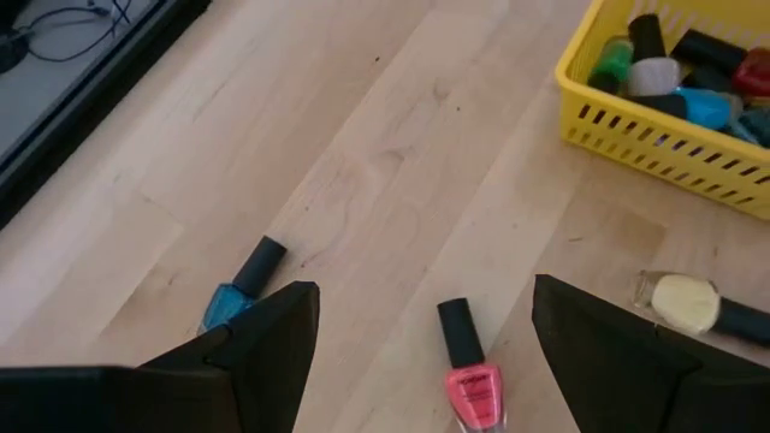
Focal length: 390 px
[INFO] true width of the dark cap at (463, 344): 0.015 meters
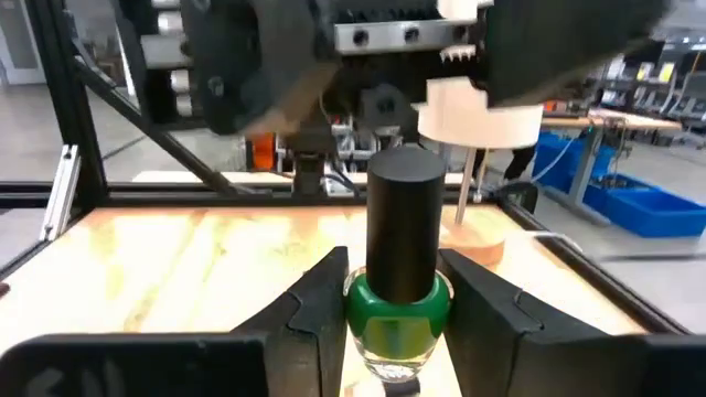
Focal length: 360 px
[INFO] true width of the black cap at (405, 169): 0.016 meters
